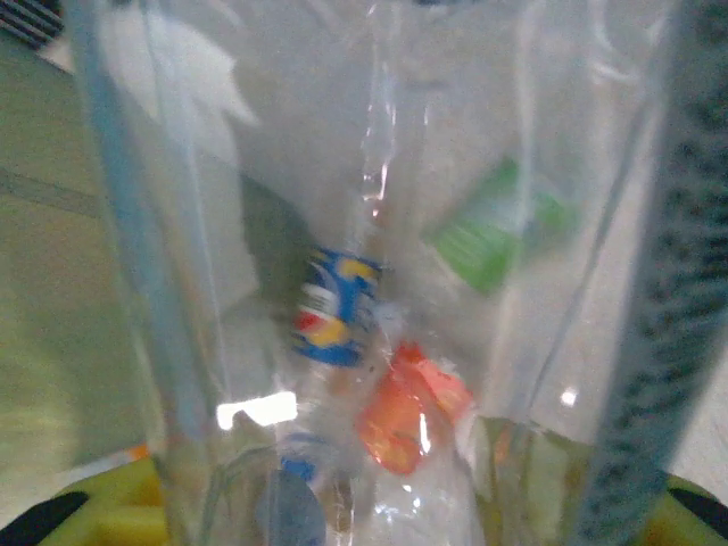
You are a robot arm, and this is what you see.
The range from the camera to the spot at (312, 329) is thirty-one centimetres.
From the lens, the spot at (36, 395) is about sixteen centimetres away.
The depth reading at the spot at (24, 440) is sixteen centimetres.
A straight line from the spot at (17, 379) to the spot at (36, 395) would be one centimetre long.
